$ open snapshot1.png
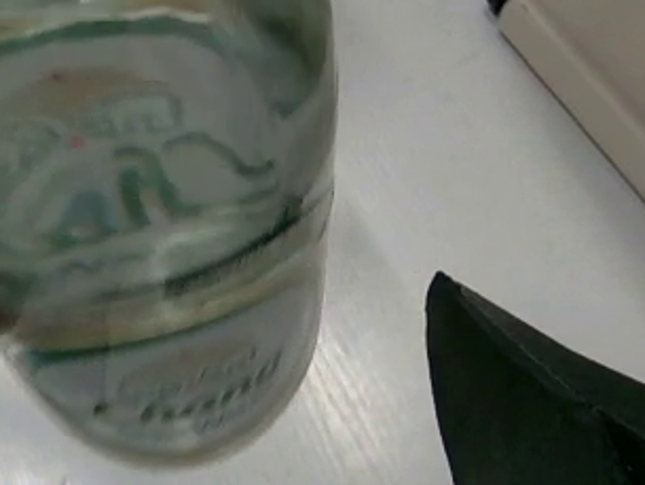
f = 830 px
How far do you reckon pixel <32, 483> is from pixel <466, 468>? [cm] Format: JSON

{"answer_cm": 33.0}

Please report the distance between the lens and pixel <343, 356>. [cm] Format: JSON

{"answer_cm": 43.2}

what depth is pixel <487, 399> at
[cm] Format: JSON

{"answer_cm": 11.7}

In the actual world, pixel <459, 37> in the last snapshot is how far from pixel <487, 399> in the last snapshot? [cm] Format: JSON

{"answer_cm": 42.9}

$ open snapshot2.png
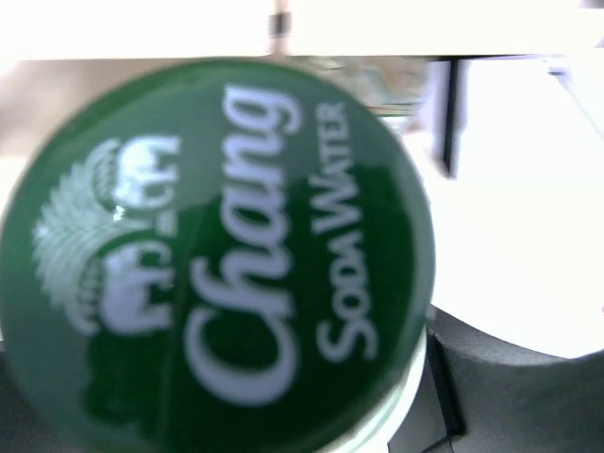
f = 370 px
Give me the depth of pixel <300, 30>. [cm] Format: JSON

{"answer_cm": 19.0}

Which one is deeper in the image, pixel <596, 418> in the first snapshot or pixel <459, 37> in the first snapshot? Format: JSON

{"answer": "pixel <459, 37> in the first snapshot"}

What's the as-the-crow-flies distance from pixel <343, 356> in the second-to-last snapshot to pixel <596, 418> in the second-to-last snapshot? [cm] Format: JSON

{"answer_cm": 34.5}

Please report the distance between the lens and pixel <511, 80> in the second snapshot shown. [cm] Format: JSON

{"answer_cm": 58.9}

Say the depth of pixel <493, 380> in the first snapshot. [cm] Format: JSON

{"answer_cm": 11.3}

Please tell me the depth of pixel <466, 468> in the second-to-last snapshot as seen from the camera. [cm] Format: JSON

{"answer_cm": 12.8}

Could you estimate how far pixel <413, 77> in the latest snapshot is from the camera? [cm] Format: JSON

{"answer_cm": 32.3}

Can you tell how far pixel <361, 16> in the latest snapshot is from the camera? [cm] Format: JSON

{"answer_cm": 20.1}

